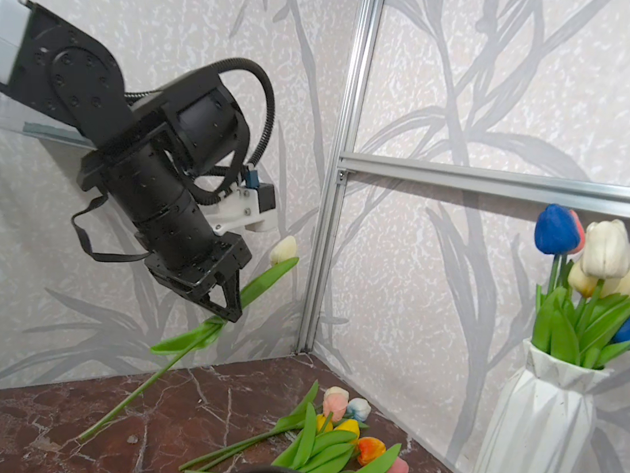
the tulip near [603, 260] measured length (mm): 43
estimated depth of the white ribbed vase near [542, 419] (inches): 13.8
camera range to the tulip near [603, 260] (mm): 308
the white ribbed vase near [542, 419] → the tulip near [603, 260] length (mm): 140
